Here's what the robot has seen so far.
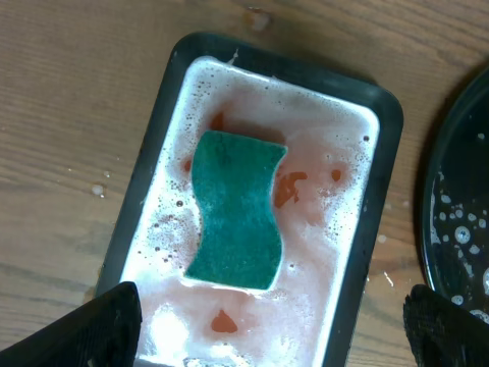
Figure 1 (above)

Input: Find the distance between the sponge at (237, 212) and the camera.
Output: Approx. 269 millimetres
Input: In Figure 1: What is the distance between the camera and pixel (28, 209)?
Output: Approx. 278 millimetres
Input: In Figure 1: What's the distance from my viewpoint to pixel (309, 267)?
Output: Approx. 277 millimetres
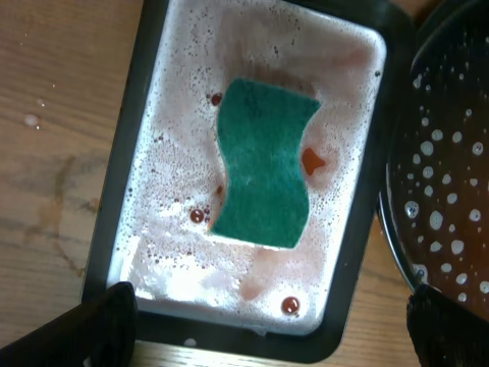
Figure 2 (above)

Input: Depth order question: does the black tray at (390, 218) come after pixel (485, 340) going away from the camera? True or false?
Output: True
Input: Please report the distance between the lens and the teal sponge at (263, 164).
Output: Approx. 237 millimetres
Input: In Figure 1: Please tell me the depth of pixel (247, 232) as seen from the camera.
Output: Approx. 268 millimetres
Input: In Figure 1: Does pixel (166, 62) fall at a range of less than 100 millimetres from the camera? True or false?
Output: False
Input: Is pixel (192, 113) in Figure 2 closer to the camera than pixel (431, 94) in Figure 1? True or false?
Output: True
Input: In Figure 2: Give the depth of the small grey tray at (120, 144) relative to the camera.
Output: Approx. 250 millimetres
